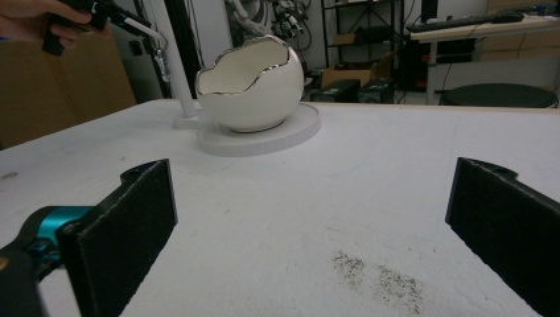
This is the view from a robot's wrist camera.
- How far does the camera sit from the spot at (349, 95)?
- 1.593 metres
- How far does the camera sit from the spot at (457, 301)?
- 0.135 metres
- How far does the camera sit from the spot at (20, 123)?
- 1.274 metres
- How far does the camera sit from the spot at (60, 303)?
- 0.170 metres
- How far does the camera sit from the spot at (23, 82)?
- 1.260 metres
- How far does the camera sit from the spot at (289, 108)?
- 0.335 metres
